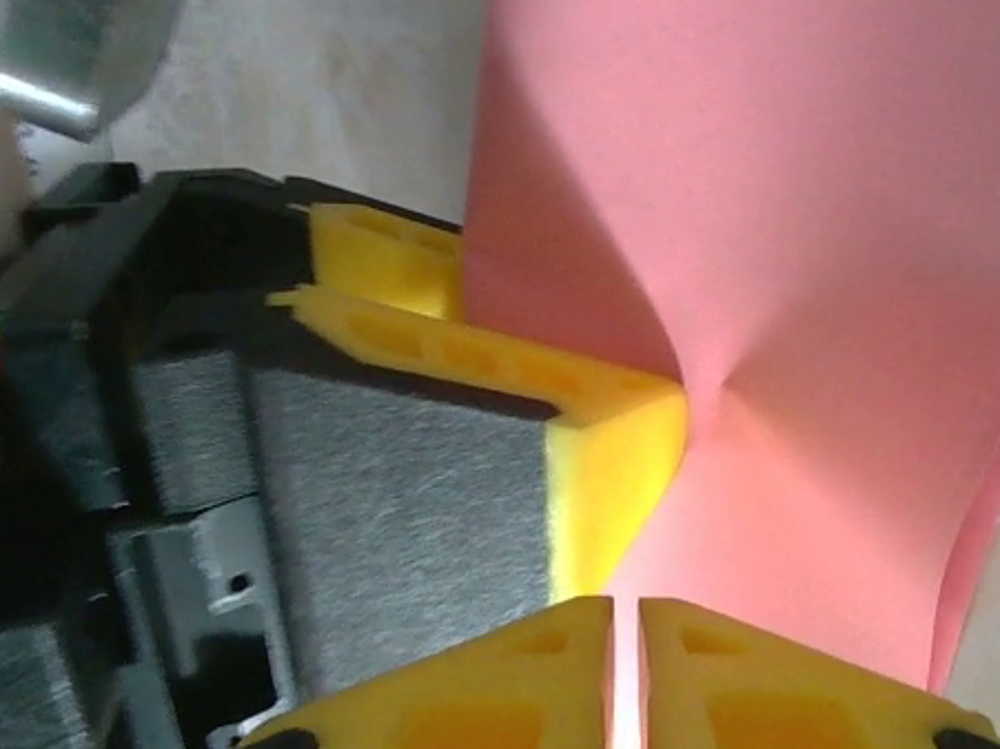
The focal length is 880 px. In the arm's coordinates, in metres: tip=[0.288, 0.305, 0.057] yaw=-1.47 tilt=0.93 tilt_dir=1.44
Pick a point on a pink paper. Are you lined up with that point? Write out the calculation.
Pink paper: at (823, 29)
Spot straight below the gripper: (894, 509)
Gap right in the image ≈ -0.016 m
Gap up in the image ≈ 0.064 m
Image right, in the arm's axes = (cos(yaw), sin(yaw)) = (cos(-1.47), sin(-1.47)) = (0.101, -0.995)
Image up, in the arm's axes = (-sin(yaw), cos(yaw)) = (0.995, 0.101)
Move = gap right · image right + gap up · image up = -0.016 · (0.101, -0.995) + 0.064 · (0.995, 0.101) = (0.062, 0.022) m
Goal = tip + move = (0.288, 0.305) + (0.062, 0.022) = (0.350, 0.327) m
Length of the move = √(0.062² + 0.022²) = 0.066 m
Lined up (within 0.02 m)? 0.066 ≥ 0.02, so no
